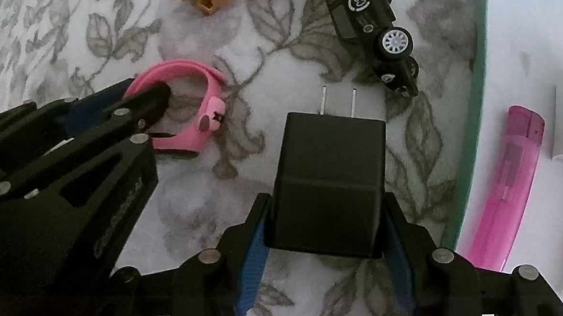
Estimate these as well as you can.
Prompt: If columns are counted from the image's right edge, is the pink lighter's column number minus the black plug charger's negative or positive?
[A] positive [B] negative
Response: B

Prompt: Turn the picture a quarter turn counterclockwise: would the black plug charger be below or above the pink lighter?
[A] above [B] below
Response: B

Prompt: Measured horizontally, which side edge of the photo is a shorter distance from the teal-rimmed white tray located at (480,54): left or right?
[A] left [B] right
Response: B

